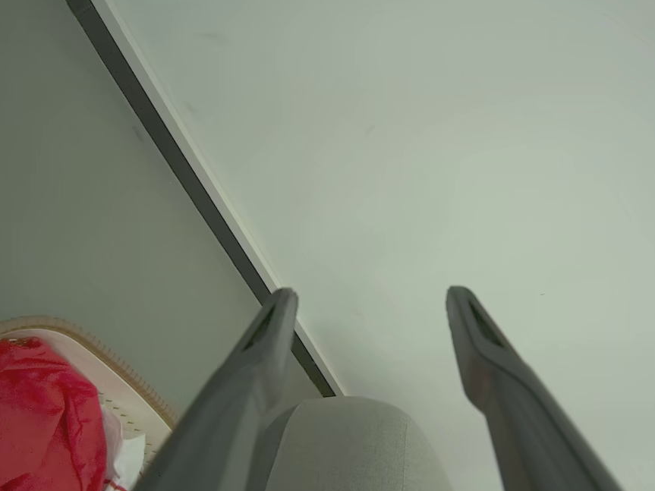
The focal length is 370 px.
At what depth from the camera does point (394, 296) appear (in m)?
0.777

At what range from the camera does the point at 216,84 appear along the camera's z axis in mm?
626

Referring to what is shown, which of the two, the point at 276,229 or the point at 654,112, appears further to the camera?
the point at 276,229

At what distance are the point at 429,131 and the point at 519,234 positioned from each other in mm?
250

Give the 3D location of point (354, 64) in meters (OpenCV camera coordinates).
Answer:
(0.041, -0.268, 0.563)

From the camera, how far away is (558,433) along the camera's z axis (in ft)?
0.194

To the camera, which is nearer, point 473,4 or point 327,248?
point 473,4

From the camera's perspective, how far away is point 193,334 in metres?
0.679

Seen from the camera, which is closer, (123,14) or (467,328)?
(467,328)

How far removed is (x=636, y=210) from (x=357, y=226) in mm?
479

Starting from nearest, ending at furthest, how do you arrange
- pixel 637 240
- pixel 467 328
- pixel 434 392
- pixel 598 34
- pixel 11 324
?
pixel 467 328 < pixel 11 324 < pixel 598 34 < pixel 637 240 < pixel 434 392

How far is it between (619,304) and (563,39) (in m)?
0.507

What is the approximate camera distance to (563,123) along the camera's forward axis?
1.747 feet

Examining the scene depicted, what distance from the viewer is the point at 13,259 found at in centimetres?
46.1

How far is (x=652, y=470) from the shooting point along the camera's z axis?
0.914 metres

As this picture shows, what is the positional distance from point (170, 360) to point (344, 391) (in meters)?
0.524

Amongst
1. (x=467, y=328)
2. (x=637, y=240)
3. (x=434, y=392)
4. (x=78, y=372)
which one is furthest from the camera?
(x=434, y=392)

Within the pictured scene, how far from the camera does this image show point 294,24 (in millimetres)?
554

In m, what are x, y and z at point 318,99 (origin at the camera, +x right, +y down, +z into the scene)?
(-0.013, -0.231, 0.601)

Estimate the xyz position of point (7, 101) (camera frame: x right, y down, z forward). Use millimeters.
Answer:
(-406, -183, 502)

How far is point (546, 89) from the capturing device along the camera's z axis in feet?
1.692

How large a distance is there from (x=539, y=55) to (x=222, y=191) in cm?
56.8

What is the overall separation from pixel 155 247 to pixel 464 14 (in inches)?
23.24
